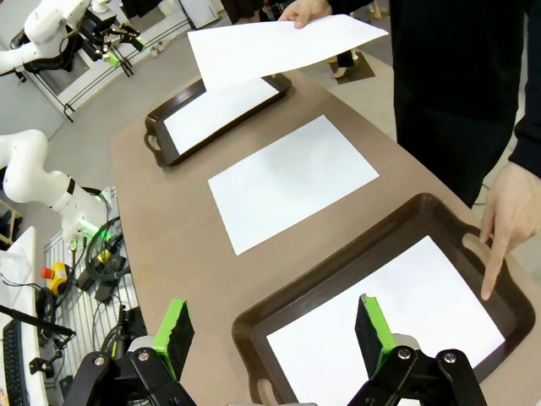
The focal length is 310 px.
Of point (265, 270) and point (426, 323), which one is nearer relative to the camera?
point (426, 323)

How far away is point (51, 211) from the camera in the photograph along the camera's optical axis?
8.417 ft

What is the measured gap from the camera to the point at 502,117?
1.671 feet

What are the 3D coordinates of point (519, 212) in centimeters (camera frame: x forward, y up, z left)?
(28.1, 0.0, -29.8)

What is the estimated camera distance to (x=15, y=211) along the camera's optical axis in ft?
8.836

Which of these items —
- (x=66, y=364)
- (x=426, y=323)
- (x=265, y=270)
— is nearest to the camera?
(x=426, y=323)

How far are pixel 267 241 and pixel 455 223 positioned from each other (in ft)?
1.044

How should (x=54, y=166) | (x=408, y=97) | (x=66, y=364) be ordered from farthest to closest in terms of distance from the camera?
(x=54, y=166)
(x=66, y=364)
(x=408, y=97)

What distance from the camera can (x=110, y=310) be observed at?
0.746 metres

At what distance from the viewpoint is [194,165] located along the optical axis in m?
0.707

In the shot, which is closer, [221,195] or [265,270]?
[265,270]

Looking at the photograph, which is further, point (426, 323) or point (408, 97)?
point (408, 97)

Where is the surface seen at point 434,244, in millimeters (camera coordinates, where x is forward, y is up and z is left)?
(428, -49, -252)

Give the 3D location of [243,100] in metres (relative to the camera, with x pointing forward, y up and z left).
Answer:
(0.769, 0.297, 0.075)

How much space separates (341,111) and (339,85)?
1.542m

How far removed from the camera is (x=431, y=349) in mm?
351

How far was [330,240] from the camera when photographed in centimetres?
49.8

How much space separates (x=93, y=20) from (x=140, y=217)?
489 mm

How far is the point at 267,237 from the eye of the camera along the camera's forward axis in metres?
0.541

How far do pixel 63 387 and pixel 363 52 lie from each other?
272.0 centimetres

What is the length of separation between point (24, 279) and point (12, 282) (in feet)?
0.305

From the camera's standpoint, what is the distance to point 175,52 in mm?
3499

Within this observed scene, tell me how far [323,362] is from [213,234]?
31.4 centimetres
